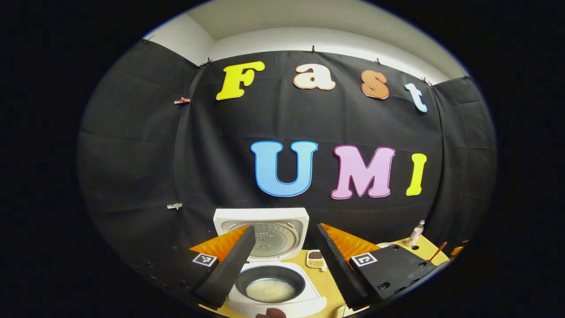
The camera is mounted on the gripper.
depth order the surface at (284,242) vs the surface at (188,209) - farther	The surface at (188,209).
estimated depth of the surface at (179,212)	67 centimetres.
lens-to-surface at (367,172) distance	63 centimetres.
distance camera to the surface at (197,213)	71 centimetres.
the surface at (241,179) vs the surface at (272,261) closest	The surface at (272,261).
